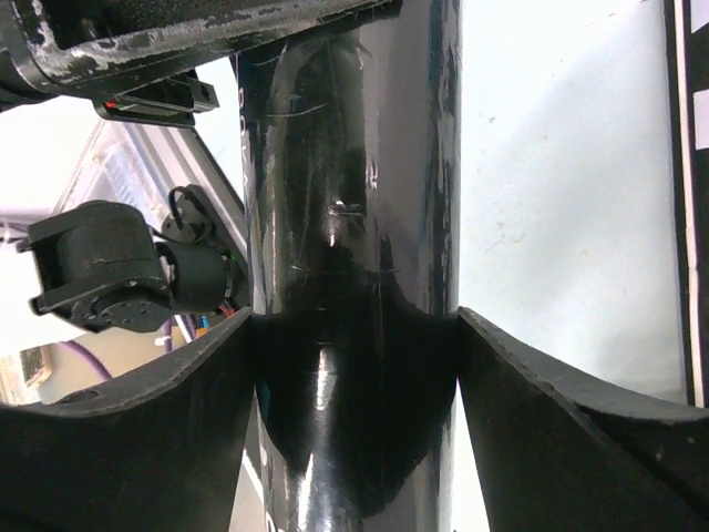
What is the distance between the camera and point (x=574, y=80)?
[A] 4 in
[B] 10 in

[B] 10 in

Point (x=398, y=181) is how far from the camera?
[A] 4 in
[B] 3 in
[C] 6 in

[A] 4 in

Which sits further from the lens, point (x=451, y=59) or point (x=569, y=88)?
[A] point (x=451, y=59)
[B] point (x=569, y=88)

[B] point (x=569, y=88)

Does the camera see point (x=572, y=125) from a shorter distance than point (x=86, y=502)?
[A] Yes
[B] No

[B] No

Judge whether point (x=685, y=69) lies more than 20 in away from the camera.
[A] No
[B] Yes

[A] No

